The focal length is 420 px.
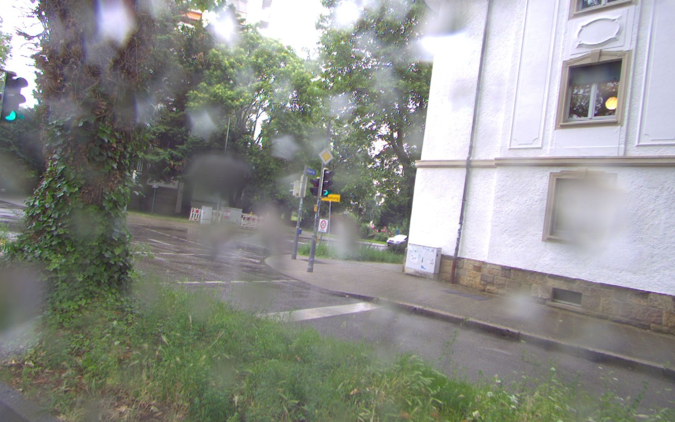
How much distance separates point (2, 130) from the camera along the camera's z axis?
667 centimetres

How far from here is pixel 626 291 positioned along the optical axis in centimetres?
1025

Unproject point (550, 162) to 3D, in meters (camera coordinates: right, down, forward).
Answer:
(5.80, -1.26, 11.77)

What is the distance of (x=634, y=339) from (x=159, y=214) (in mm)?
35757

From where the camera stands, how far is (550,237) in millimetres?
11584

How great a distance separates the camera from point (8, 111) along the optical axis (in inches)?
263

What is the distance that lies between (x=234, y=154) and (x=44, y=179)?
2069 centimetres

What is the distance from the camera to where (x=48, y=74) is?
3087 cm

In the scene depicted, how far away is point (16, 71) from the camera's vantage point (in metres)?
6.63

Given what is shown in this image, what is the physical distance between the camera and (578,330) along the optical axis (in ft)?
29.0

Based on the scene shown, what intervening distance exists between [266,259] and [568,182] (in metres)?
9.97

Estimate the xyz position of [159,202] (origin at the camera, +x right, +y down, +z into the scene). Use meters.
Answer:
(-20.39, -0.97, 46.92)

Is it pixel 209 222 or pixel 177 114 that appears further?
pixel 177 114

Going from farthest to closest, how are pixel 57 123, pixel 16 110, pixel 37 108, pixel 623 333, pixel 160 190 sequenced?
pixel 160 190 > pixel 37 108 > pixel 57 123 > pixel 623 333 > pixel 16 110

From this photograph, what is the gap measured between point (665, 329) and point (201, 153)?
29251 mm

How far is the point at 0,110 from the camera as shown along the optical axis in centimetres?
669

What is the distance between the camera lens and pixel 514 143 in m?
12.6

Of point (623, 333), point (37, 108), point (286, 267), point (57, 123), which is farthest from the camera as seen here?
point (37, 108)

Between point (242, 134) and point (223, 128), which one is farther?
point (242, 134)

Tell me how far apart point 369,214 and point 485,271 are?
5117 centimetres

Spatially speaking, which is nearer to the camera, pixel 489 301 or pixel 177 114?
pixel 489 301

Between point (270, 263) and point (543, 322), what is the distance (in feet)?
28.1

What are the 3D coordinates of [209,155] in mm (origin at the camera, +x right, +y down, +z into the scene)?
(-10086, -4223, 32418)
